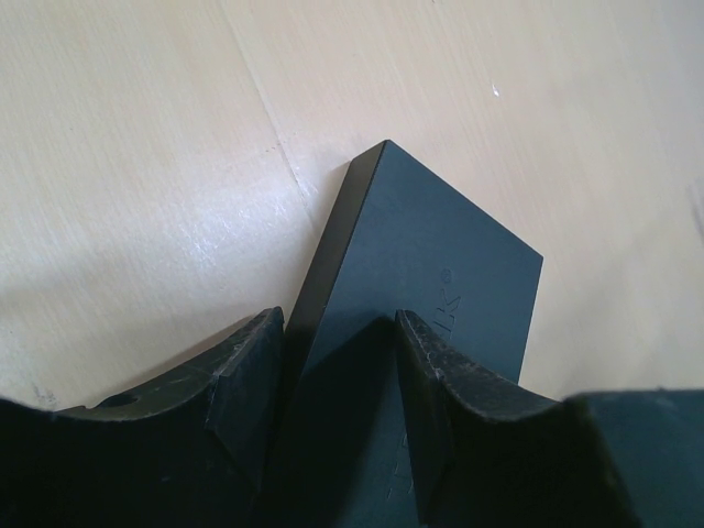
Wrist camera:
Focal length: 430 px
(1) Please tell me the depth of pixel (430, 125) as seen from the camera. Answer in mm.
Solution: 205 mm.
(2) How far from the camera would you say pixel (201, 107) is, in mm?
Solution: 146 mm.
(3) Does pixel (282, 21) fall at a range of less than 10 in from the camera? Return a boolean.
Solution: True
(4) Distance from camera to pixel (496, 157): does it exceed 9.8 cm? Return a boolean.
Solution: True
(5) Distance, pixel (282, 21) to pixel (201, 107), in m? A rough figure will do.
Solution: 0.05 m.
